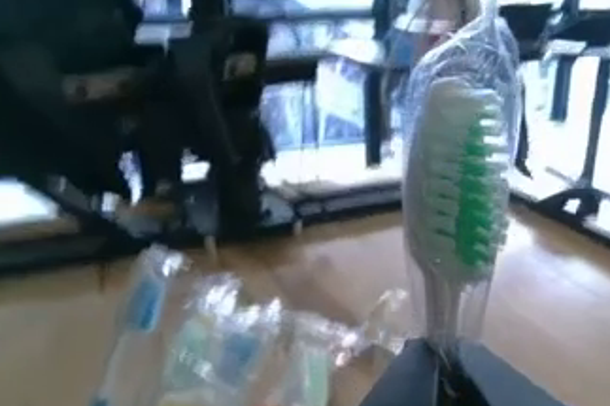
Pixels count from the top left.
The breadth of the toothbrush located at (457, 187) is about 1.6 cm.
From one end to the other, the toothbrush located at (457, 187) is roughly 4.2 cm.
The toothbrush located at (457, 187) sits 9.6 cm from the camera.
